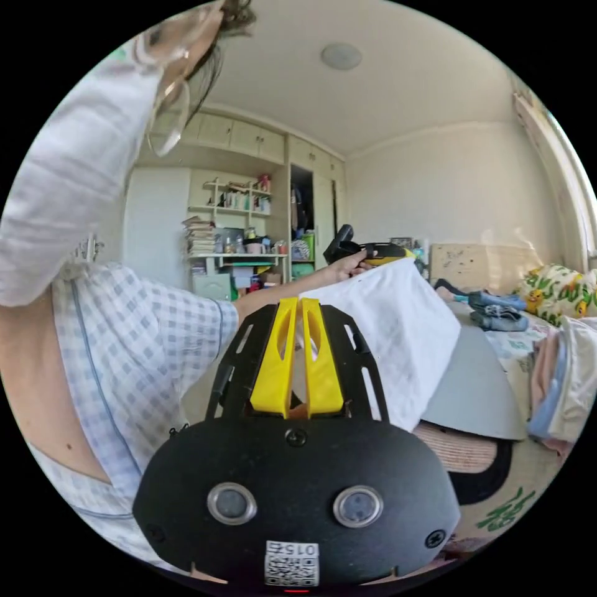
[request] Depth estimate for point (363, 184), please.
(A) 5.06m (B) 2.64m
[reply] (B) 2.64m
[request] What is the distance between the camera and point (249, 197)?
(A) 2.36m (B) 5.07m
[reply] (A) 2.36m
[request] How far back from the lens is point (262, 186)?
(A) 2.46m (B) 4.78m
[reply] (A) 2.46m
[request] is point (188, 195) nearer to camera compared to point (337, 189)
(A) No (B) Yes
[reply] (B) Yes
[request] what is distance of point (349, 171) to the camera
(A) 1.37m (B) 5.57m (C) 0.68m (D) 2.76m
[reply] (D) 2.76m
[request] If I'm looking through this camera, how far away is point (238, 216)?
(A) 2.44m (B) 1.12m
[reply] (A) 2.44m
